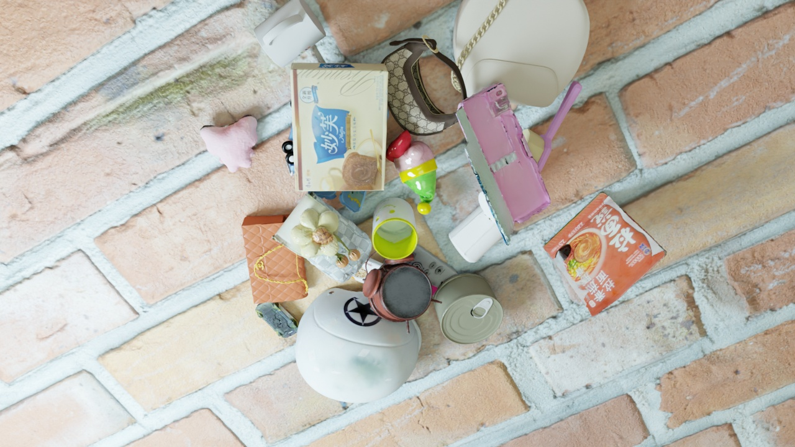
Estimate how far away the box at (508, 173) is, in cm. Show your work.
Opposite edges: (473, 94), (527, 219)
Real span ≈ 22.1 cm
Span in pixels = √((527 - 473)² + (219 - 94)²) = 136 px
Focal length ≈ 570 px
Distance from the camera = focal length · real span / span in pixels = 570 · 22.1 / 136 = 92.6 cm
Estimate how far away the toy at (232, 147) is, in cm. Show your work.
Opposite edges: (200, 134), (257, 134)
Real span ≈ 10.2 cm
Span in pixels = 257 - 200 = 57 px
Distance from the camera = focal length · real span / span in pixels = 570 · 10.2 / 57 = 102.0 cm
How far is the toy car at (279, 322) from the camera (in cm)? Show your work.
Opposite edges: (261, 303), (294, 334)
Real span ≈ 9.4 cm
Span in pixels = √((294 - 261)² + (334 - 303)²) = 45 px
Distance from the camera = focal length · real span / span in pixels = 570 · 9.4 / 45 = 119.1 cm
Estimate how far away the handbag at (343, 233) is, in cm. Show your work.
Opposite edges: (290, 213), (364, 265)
Real span ≈ 16.5 cm
Span in pixels = √((364 - 290)² + (265 - 213)²) = 90 px
Distance from the camera = focal length · real span / span in pixels = 570 · 16.5 / 90 = 104.5 cm
